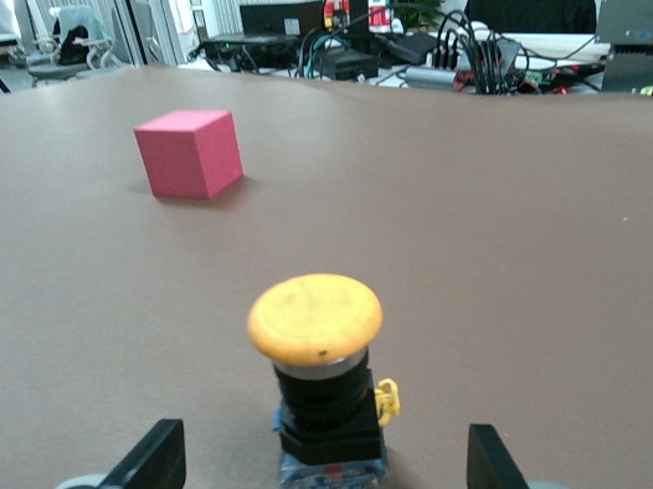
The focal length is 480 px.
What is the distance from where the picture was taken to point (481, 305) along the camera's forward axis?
25.1 cm

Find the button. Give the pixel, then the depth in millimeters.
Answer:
(324, 387), 139 millimeters

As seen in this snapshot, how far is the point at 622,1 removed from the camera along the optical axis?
0.626 m

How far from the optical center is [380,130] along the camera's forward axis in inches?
21.74

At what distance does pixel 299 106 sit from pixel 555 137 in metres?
0.358

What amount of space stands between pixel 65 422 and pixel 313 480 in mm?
122

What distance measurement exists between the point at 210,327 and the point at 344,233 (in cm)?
12.0

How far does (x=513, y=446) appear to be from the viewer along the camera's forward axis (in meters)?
0.173

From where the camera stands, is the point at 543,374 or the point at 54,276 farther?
the point at 54,276

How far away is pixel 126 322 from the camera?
0.274m

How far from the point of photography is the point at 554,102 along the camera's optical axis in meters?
0.589

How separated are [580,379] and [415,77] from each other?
710 millimetres

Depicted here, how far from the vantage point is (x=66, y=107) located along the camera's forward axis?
0.847 metres

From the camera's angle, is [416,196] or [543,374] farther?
[416,196]

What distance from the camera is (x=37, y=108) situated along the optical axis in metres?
0.857

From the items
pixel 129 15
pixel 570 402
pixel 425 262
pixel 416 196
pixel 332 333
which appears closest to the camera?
pixel 332 333

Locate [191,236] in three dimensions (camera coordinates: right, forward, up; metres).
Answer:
(-0.099, 0.362, 0.006)

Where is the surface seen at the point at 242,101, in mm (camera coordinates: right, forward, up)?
(-128, 766, 221)
